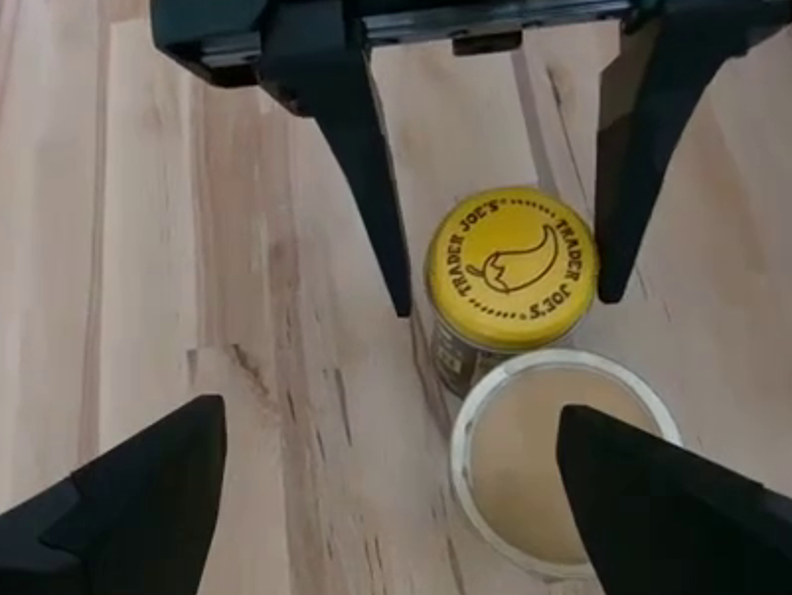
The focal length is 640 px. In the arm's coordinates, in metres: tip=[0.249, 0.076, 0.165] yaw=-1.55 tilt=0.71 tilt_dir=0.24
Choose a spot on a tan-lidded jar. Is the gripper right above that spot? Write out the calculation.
Tan-lidded jar: at (506, 479)
Spot straight below the gripper: (438, 497)
Gap right in the image: about 0.022 m
Gap up in the image: about -0.003 m
Image right, in the arm's axes = (cos(yaw), sin(yaw)) = (cos(-1.55), sin(-1.55)) = (0.021, -1.000)
Image up, in the arm's axes = (-sin(yaw), cos(yaw)) = (1.000, 0.021)
Move = gap right * image right + gap up * image up = 0.022 * (0.021, -1.000) + (-0.003) * (1.000, 0.021) = (-0.003, -0.022) m
Goal = tip + move = (0.249, 0.076) + (-0.003, -0.022) = (0.246, 0.054) m
Length of the move = sqrt((-0.003)^2 + (-0.022)^2) = 0.022 m
Lined up (within 0.02 m)? 0.022 >= 0.02, so no
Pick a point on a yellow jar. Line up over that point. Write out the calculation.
Yellow jar: at (512, 261)
Spot straight below the gripper: (438, 497)
Gap right in the image: about 0.028 m
Gap up in the image: about 0.057 m
Image right, in the arm's axes = (cos(yaw), sin(yaw)) = (cos(-1.55), sin(-1.55)) = (0.021, -1.000)
Image up, in the arm's axes = (-sin(yaw), cos(yaw)) = (1.000, 0.021)
Move = gap right * image right + gap up * image up = 0.028 * (0.021, -1.000) + 0.057 * (1.000, 0.021) = (0.058, -0.027) m
Goal = tip + move = (0.249, 0.076) + (0.058, -0.027) = (0.307, 0.049) m
Length of the move = sqrt(0.058^2 + (-0.027)^2) = 0.064 m
Lined up before moving (within 0.02 m)? 0.064 >= 0.02, so no
